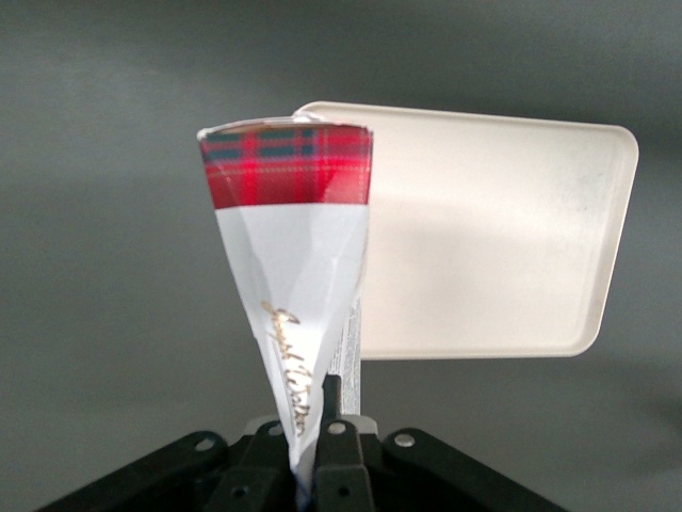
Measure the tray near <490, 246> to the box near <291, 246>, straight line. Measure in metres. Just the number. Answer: 0.396
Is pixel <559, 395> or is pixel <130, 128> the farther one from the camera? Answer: pixel <559, 395>
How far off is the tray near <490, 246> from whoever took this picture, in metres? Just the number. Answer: 0.459
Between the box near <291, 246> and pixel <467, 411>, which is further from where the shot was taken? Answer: pixel <467, 411>
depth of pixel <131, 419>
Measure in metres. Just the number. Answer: 0.456
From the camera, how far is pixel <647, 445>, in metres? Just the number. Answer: 0.555
